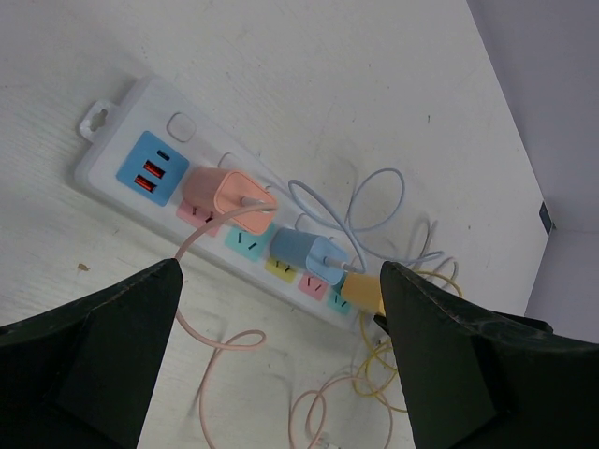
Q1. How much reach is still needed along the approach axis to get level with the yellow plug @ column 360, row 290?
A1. 7.8 cm

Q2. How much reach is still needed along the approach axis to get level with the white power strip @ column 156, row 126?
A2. 10.5 cm

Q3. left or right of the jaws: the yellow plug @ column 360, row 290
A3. Right

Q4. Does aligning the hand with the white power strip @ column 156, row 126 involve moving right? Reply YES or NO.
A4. NO

